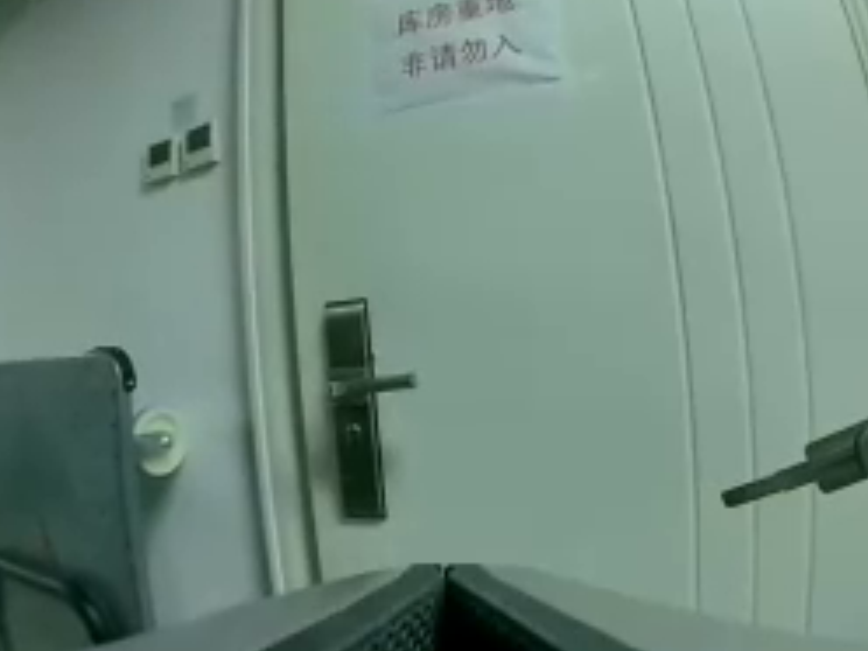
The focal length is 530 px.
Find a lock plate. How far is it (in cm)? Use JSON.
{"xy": [348, 407], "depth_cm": 77.4}
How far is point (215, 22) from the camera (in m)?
0.96
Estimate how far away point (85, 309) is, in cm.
105.8
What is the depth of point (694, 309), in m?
0.64
